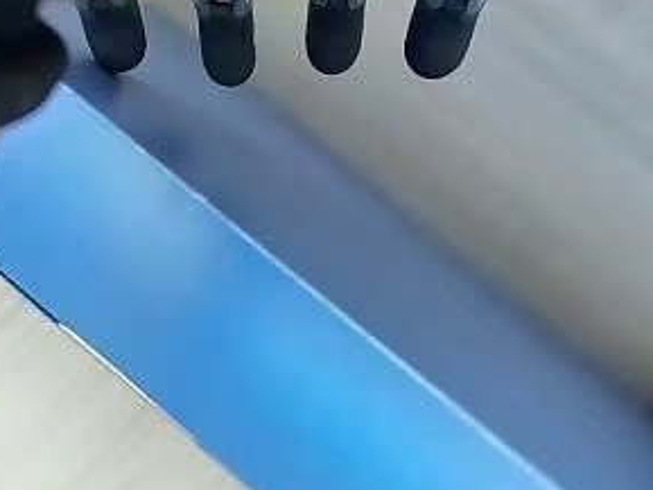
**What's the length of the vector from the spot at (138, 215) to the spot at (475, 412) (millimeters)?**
84

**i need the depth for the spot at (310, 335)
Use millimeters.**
150

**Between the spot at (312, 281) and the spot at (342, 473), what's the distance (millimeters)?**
42

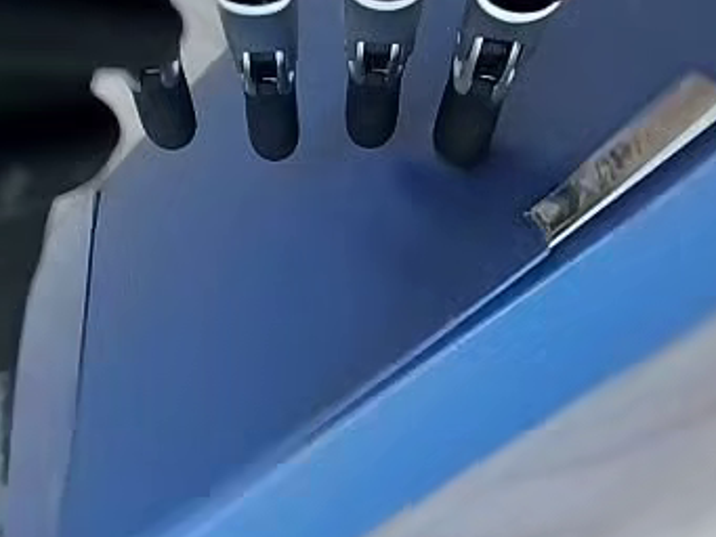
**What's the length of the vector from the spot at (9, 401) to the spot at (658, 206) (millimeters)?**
101

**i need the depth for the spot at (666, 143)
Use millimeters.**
117

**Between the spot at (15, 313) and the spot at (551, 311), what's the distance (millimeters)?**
90

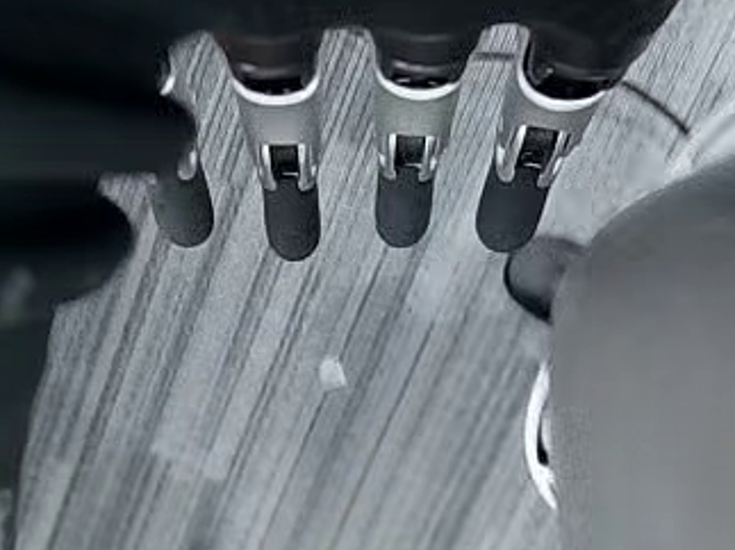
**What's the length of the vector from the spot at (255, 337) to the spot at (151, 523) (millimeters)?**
208

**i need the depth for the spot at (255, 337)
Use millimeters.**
634

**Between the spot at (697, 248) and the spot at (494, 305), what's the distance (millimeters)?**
516

